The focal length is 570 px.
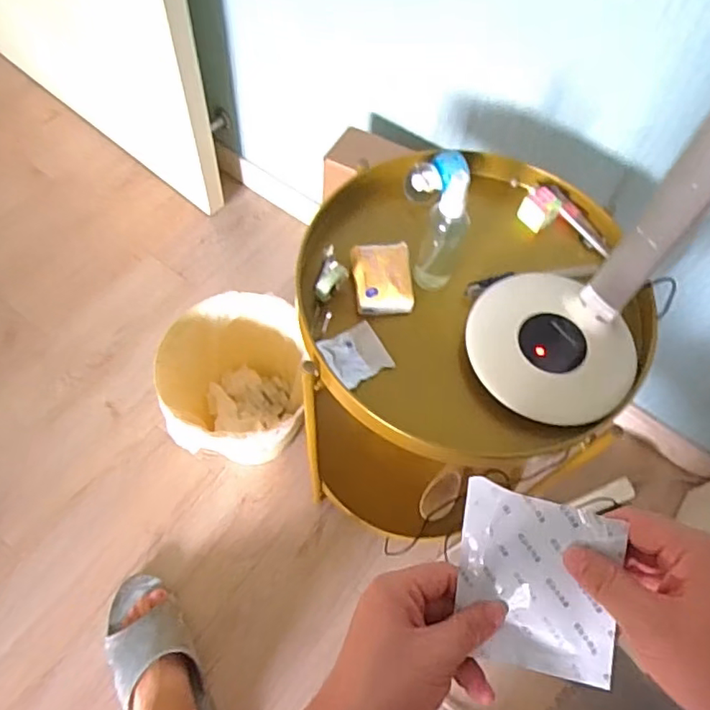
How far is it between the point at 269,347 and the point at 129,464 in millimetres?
320

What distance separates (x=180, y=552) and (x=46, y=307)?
1.811 ft

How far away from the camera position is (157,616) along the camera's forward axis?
82.6cm

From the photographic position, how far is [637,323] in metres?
0.60

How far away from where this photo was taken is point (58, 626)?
87.1 centimetres

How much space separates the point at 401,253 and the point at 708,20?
0.38 m

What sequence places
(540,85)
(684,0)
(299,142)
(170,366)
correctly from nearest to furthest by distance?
1. (684,0)
2. (540,85)
3. (170,366)
4. (299,142)

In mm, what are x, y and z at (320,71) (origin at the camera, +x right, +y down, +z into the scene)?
(-57, -475, 952)

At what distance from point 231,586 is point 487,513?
654 millimetres

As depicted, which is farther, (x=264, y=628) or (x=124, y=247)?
(x=124, y=247)

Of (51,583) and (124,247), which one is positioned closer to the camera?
(51,583)

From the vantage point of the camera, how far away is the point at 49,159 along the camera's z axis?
1.30 metres

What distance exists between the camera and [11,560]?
0.92 meters

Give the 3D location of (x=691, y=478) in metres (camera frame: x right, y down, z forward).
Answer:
(0.616, 0.225, 1.039)

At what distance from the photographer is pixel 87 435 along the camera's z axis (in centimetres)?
100.7

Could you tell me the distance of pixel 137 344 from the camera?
42.07 inches

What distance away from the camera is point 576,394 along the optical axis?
53.8 centimetres

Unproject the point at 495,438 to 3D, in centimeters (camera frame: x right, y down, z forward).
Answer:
(13.4, 7.9, 54.0)

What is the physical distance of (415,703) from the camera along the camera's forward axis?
0.33 meters

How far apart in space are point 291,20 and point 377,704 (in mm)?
953

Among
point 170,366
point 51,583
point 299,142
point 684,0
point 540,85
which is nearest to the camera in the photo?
point 684,0

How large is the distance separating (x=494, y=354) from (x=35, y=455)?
0.84 m

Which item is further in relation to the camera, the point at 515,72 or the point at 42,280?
the point at 42,280
